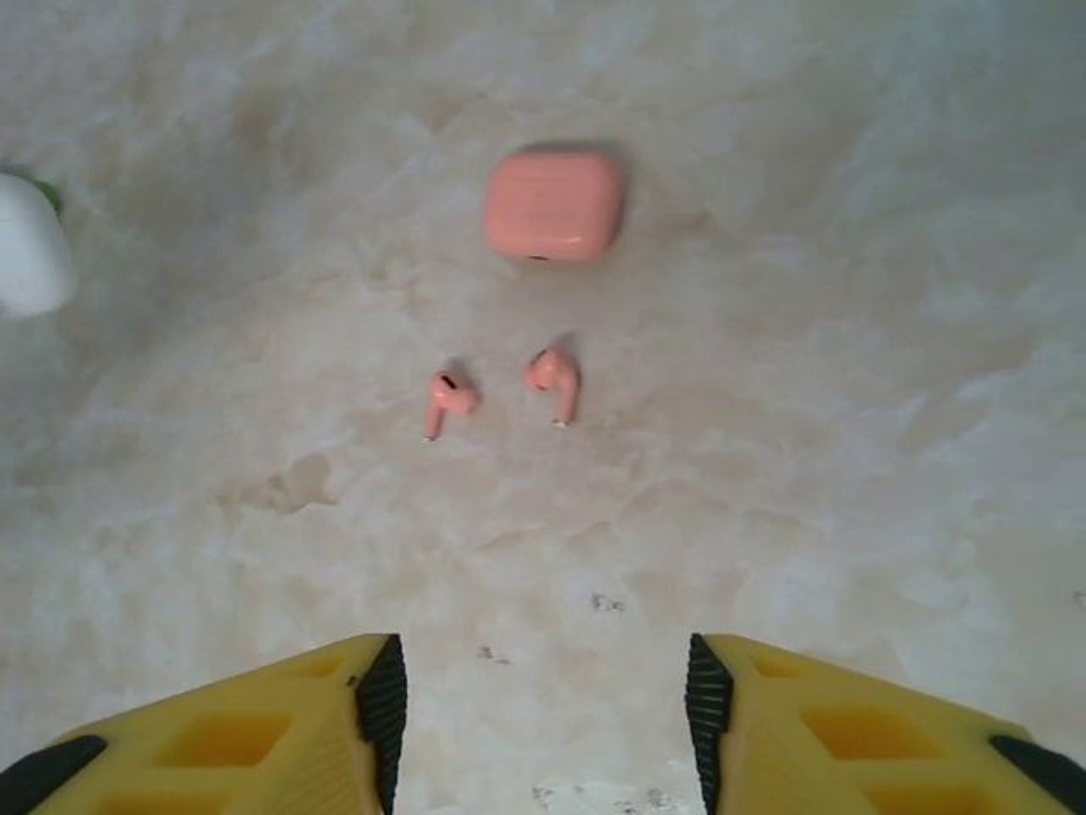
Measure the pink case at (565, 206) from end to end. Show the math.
Actual span ≈ 5.8 cm
Edge pixels: (486, 206), (620, 206)
Apparent span = 620 - 486 = 134 px
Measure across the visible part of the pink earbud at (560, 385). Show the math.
Actual span ≈ 2.5 cm
Edge pixels: (538, 356), (575, 404)
Apparent span = √((575 - 538)² + (404 - 356)²) = 61 px
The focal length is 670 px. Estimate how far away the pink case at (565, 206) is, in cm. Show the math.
Depth = focal length × actual span / apparent span = 670 × 5.8 / 134 = 29.0 cm
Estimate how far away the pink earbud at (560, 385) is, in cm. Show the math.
Depth = focal length × actual span / apparent span = 670 × 2.5 / 61 = 27.5 cm
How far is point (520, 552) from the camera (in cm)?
27.5
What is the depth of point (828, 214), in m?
0.24
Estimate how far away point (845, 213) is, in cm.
24.3
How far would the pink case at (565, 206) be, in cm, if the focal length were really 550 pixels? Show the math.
Depth = focal length × actual span / apparent span = 550 × 5.8 / 134 = 23.8 cm
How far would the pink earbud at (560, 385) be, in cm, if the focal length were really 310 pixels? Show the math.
Depth = focal length × actual span / apparent span = 310 × 2.5 / 61 = 12.7 cm
